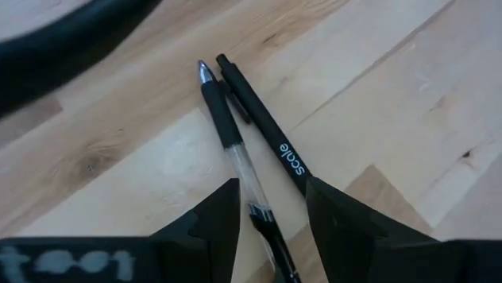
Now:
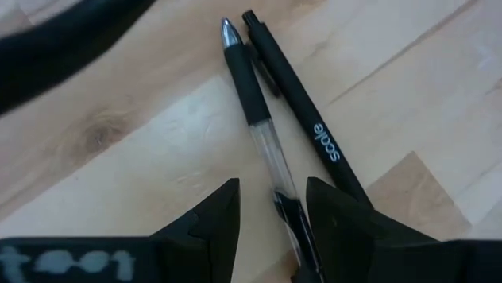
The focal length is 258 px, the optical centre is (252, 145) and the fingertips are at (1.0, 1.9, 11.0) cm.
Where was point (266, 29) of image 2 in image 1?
[236, 68]
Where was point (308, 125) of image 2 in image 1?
[275, 145]
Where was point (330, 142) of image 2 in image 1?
[295, 159]
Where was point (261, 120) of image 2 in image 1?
[235, 142]
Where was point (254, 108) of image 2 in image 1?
[228, 132]
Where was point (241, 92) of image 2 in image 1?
[216, 120]
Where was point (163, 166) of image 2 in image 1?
[150, 188]
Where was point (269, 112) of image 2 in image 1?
[241, 136]
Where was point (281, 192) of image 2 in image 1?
[255, 205]
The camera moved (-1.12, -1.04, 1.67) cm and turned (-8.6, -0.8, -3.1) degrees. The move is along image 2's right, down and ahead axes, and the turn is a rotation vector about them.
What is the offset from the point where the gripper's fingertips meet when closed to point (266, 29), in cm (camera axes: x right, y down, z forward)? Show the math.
In image 1: (236, 68)
Lens distortion: small
Corrected for the turn = (236, 68) rotated by (8.6, 0.8, 3.1) degrees = (244, 23)
Shift in x = 244 - 266 = -22 px
Pixels from centre = 244 - 252 = -8 px
Depth = (focal length · move right - pixels from centre · move ahead) / shift = (258 · (-1.12) - (-8) · 1.67) / (-22) = (-288.96 - (-13.36)) / (-22) = -275.6 / (-22) = 12.5 cm
Right of the camera = (x - centre x) · depth / focal length = (266 - 252) · 12.5 / 258 = 0.7 cm
Down from the camera = (y - centre y) · depth / focal length = (29 - 145) · 12.5 / 258 = -5.6 cm
From the fingertips = (right, down, depth) - fingertips = (0.7, -5.6, 12.5) - (1.0, 1.9, 11.0) = (-0.3, -7.5, 1.5) cm
Between the fingers? no
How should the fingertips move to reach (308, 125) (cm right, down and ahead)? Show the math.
In image 1: (275, 145)
Lens distortion: small
Corrected for the turn = (275, 145) rotated by (8.6, 0.8, 3.1) degrees = (280, 107)
Shift in x = 280 - 308 = -28 px
Pixels from centre = 280 - 252 = 28 px
Depth = (focal length · move right - pixels from centre · move ahead) / shift = (258 · (-1.12) - 28 · 1.67) / (-28) = (-288.96 - 46.76) / (-28) = -335.72 / (-28) = 12.0 cm
Right of the camera = (x - centre x) · depth / focal length = (308 - 252) · 12.0 / 258 = 2.6 cm
Down from the camera = (y - centre y) · depth / focal length = (125 - 145) · 12.0 / 258 = -0.9 cm
From the fingertips = (right, down, depth) - fingertips = (2.6, -0.9, 12.0) - (1.0, 1.9, 11.0) = (1.6, -2.8, 1.0) cm
Between the fingers? no
